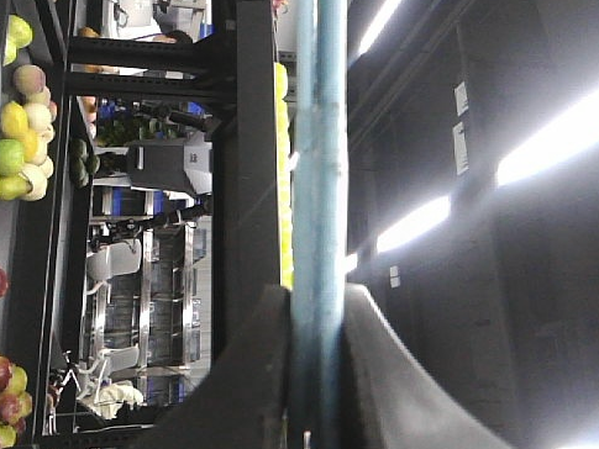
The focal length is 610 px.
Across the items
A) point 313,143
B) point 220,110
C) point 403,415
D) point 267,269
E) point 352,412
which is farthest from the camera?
point 220,110

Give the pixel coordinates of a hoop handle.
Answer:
(321, 153)

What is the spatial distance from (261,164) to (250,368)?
1494mm

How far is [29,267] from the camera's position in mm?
1629

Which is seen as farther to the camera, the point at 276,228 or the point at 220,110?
the point at 220,110

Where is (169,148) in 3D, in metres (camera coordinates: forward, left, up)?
(3.109, 0.659, 0.387)

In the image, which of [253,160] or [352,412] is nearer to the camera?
[352,412]

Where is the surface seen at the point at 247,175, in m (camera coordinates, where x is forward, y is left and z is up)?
(1.567, 0.133, 0.125)

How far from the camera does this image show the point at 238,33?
1629 millimetres

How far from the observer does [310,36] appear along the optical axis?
0.115m

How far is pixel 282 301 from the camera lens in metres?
0.108

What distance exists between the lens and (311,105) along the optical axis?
12.4 centimetres

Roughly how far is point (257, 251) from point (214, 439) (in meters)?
1.461

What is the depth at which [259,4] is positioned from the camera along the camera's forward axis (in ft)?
5.429

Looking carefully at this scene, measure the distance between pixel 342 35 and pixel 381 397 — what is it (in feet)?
0.246

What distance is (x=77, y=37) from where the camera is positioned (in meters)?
1.934

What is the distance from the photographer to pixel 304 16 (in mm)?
111

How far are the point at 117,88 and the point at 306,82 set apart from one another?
193.3 centimetres
